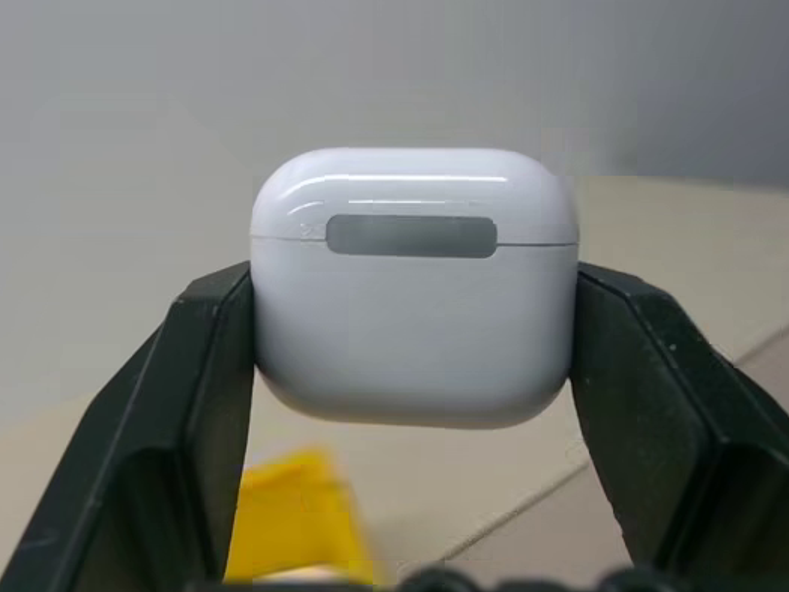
(1) Does the white case at (414, 271) measure less than 0.02 m from side to side?
Solution: Nope
